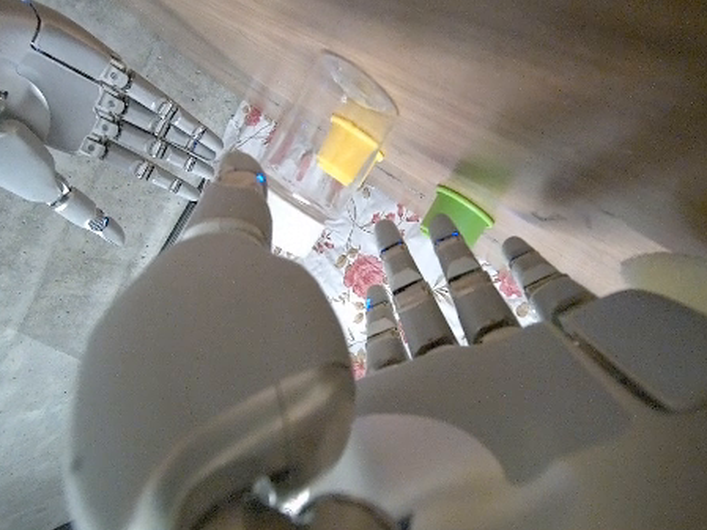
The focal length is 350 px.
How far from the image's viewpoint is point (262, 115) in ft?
2.692

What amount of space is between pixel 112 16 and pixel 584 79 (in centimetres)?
83.0

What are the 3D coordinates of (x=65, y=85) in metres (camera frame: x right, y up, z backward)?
(-0.213, 0.122, -0.269)

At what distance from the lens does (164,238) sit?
943 millimetres

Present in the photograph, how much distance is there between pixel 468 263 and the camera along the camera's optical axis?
0.122 m

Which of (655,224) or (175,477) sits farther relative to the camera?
(655,224)

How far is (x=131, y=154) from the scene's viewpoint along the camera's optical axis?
33.2cm

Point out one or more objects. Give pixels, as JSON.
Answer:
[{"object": "bottle", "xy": [328, 120]}]

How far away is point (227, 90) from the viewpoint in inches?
34.05

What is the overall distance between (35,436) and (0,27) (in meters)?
1.122

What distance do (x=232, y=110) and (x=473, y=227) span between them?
83.5 cm

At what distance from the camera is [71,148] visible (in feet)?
0.965

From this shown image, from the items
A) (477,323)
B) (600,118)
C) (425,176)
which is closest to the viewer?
(600,118)

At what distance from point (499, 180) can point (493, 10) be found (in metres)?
0.101

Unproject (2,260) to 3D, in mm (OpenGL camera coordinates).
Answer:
(-684, 8, -708)

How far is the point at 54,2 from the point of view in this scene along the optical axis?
0.581 metres

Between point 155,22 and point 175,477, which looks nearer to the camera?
point 175,477

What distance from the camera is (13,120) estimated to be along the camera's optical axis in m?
0.255
